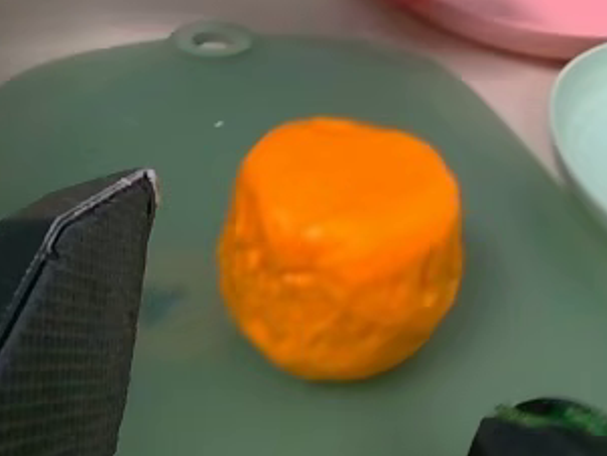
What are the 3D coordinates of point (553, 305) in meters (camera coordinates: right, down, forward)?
(0.079, 0.024, 0.249)

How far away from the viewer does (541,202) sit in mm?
287

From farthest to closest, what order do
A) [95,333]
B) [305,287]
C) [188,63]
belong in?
[188,63] > [305,287] > [95,333]

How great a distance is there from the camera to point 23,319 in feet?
0.220

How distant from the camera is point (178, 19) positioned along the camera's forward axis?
0.374m

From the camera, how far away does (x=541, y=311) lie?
24.7 cm

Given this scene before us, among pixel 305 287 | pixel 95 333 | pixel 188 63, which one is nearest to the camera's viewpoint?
pixel 95 333

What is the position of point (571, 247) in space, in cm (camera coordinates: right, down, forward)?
(9.3, 0.6, 27.1)

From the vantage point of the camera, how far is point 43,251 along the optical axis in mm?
73

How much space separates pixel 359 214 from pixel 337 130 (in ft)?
0.110

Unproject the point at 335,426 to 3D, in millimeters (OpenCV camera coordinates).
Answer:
(9, 51, 214)

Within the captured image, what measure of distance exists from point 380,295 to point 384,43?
206mm

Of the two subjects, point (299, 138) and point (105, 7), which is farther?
point (105, 7)

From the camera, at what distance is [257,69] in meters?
0.339

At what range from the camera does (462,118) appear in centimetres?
32.6

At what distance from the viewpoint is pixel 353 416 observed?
0.216 m

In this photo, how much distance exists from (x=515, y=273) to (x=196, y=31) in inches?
7.36

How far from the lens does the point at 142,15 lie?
14.67 inches

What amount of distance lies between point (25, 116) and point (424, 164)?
16.8 cm

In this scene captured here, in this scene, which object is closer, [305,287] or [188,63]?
[305,287]

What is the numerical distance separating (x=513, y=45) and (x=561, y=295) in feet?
0.509

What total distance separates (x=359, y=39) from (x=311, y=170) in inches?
7.30

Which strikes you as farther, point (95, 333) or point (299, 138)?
point (299, 138)
